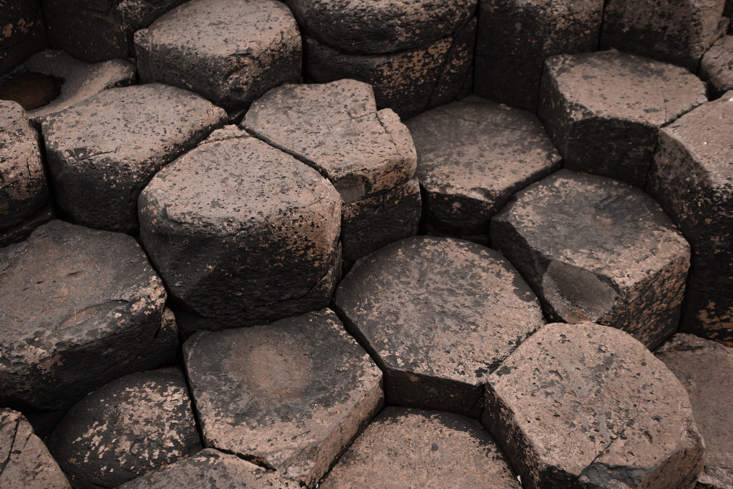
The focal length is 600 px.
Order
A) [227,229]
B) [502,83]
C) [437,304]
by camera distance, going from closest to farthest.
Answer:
[227,229] → [437,304] → [502,83]

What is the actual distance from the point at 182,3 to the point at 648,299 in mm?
2195

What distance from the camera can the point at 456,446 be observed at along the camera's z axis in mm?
2055

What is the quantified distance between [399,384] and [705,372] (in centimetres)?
123

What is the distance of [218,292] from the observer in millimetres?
2018

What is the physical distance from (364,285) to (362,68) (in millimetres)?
884

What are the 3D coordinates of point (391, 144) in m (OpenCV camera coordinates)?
(0.09, -0.37, 2.19)

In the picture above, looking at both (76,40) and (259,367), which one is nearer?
(259,367)

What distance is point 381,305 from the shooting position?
7.39 feet

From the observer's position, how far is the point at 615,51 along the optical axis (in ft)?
8.52

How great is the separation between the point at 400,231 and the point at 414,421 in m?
0.74

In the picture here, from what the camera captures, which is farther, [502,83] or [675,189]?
[502,83]

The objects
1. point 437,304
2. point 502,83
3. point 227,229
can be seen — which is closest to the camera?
point 227,229

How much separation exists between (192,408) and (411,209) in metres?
1.09

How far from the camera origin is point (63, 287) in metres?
1.96

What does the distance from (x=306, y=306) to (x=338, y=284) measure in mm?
182

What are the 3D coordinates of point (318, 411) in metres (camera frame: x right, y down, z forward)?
(-0.16, 0.55, 1.96)

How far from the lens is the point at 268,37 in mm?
2277

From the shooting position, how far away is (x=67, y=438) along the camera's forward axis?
76.0 inches

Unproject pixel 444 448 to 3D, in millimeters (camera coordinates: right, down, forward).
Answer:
(267, 700, 2049)

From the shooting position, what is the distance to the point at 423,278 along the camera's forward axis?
2326 mm

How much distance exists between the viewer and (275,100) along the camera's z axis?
2.35m
